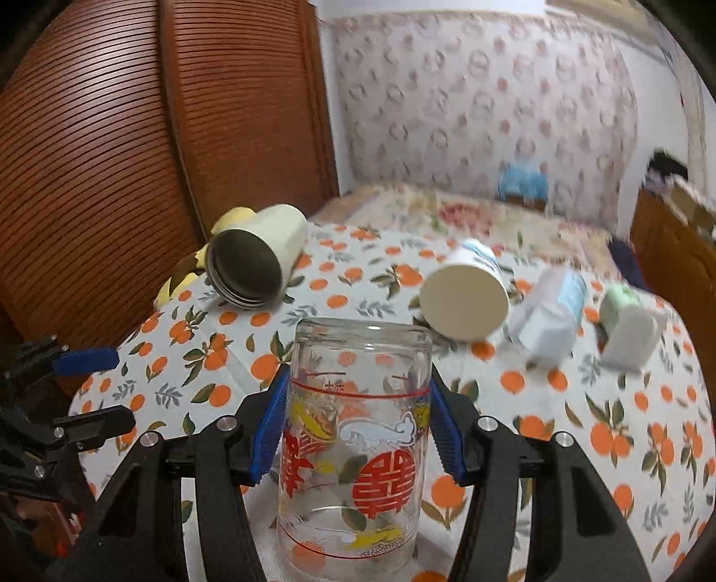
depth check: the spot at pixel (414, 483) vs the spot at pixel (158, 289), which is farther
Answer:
The spot at pixel (158, 289).
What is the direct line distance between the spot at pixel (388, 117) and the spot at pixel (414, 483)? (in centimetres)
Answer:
About 225.0 centimetres.
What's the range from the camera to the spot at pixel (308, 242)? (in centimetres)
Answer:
About 38.8 centimetres.
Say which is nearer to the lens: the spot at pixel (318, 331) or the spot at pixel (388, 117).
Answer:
The spot at pixel (318, 331).
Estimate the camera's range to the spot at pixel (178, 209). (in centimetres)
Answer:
About 70.0 centimetres.
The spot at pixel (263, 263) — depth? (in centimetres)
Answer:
About 30.0 centimetres.
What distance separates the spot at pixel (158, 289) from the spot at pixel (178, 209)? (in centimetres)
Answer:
About 25.9 centimetres.
